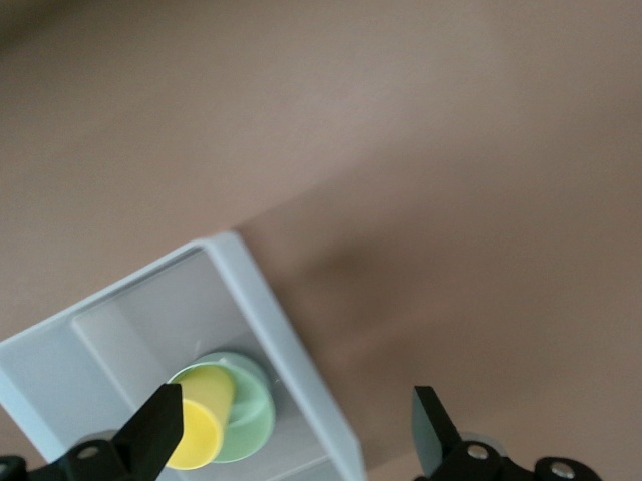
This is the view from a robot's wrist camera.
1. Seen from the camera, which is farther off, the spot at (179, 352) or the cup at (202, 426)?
spot at (179, 352)
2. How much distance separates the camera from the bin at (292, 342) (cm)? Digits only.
41.1
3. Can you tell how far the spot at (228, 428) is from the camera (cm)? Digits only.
40.8
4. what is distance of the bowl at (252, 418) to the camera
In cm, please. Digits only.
40.4
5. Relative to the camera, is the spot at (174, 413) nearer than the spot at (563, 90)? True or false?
true
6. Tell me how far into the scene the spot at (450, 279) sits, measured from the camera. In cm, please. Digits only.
41.6
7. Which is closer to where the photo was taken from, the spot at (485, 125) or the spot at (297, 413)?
spot at (485, 125)
